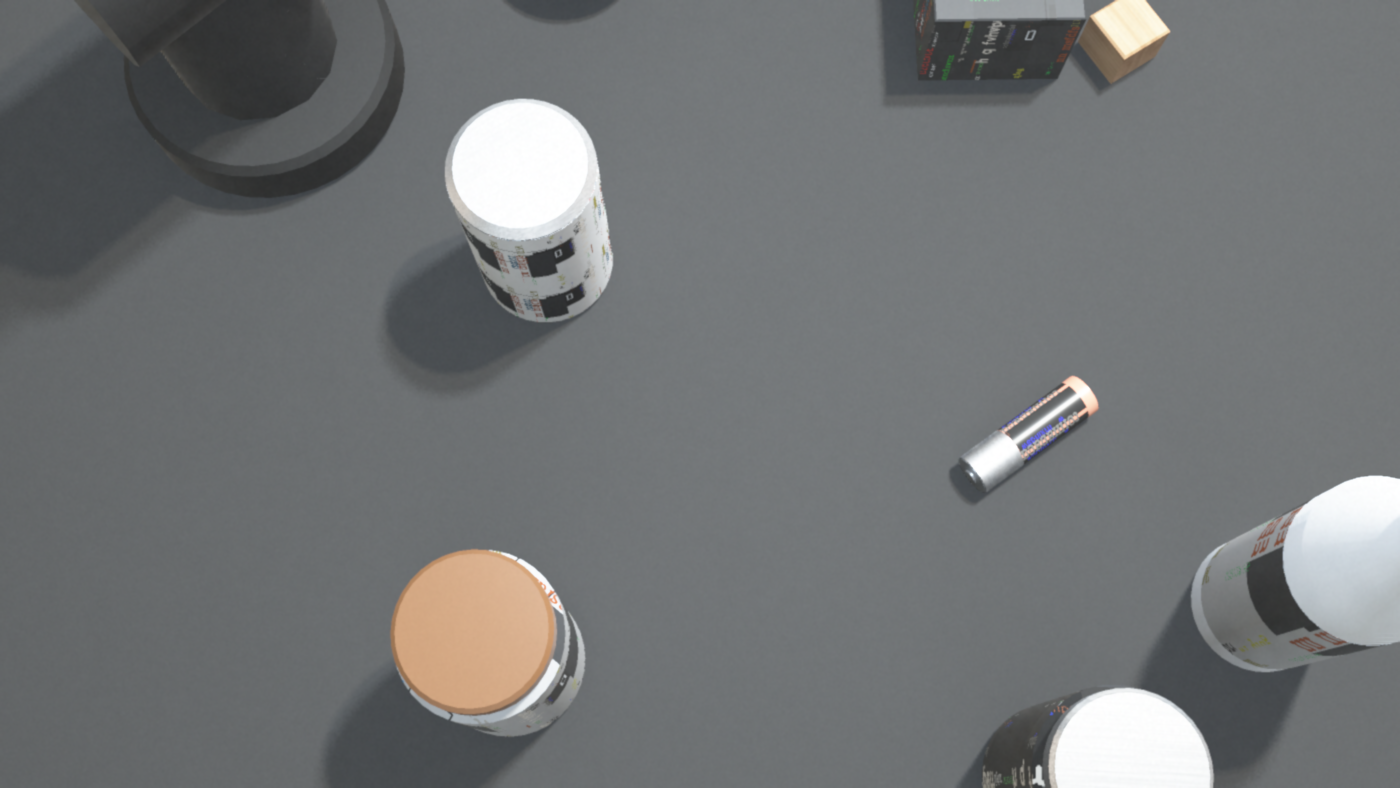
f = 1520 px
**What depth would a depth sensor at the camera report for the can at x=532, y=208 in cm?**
The range from the camera to the can at x=532, y=208 is 64.8cm.

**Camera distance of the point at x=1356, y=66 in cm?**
The camera sees the point at x=1356, y=66 at a depth of 79.9cm.

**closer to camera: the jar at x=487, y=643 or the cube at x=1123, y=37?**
Of the two, the jar at x=487, y=643 and the cube at x=1123, y=37, the one nearest the camera is the jar.

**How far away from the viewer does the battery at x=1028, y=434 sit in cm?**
The camera sees the battery at x=1028, y=434 at a depth of 72.5cm.

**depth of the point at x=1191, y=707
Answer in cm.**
The camera's distance to the point at x=1191, y=707 comes out to 71.2cm.

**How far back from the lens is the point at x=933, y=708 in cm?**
Measured from the camera, the point at x=933, y=708 is 71.2cm away.

